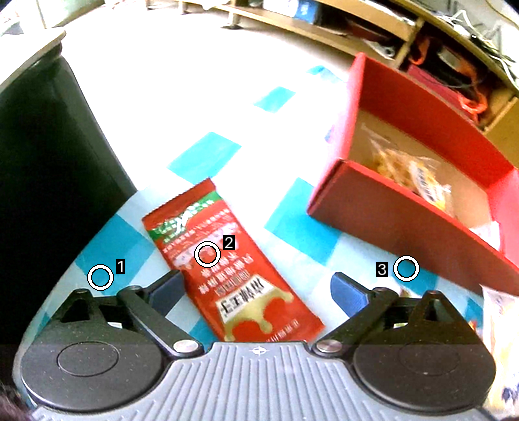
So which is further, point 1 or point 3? point 3
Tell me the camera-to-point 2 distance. ~15.6 centimetres
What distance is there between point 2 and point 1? ~8.8 centimetres
